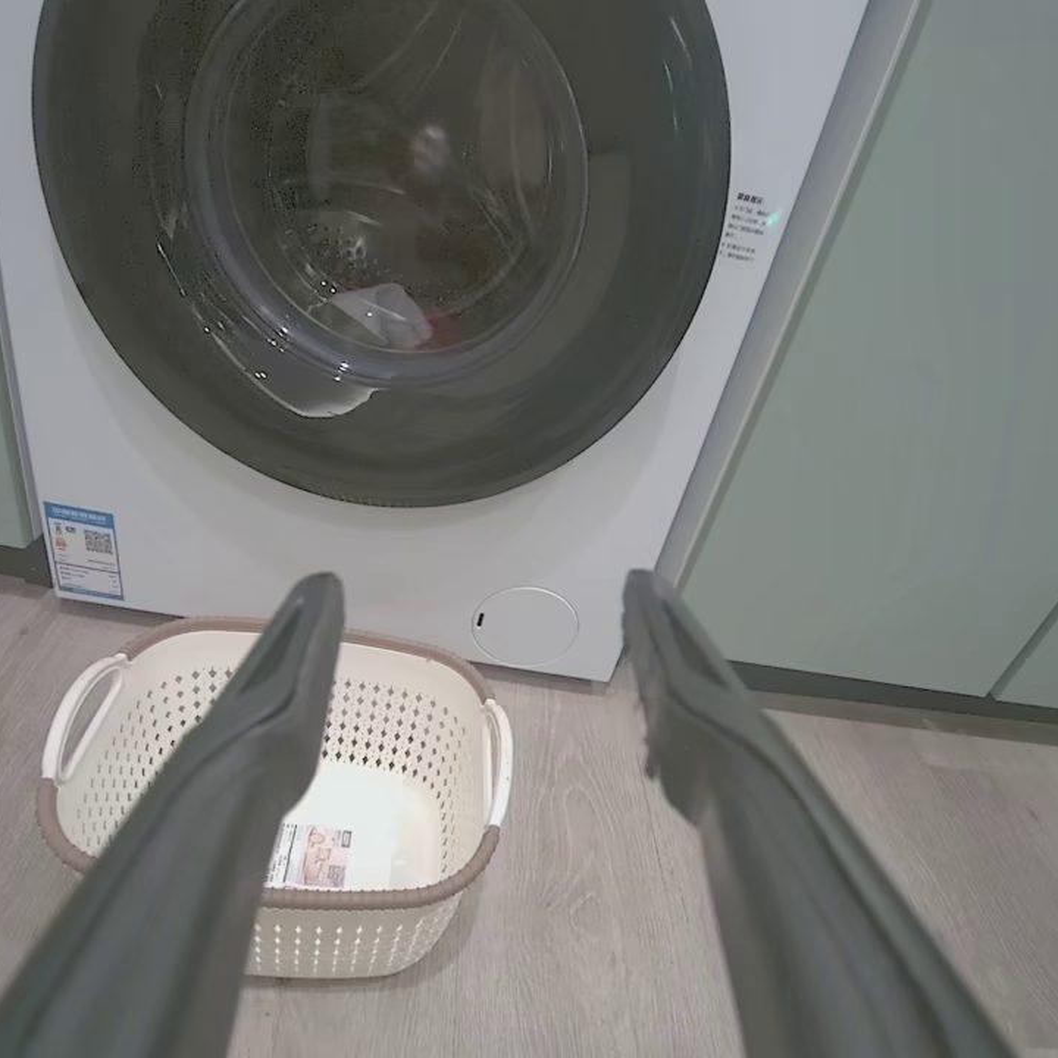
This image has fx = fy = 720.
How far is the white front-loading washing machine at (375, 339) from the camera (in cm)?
60.0
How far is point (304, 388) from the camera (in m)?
0.603
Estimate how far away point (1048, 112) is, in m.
0.503
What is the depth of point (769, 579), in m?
0.736
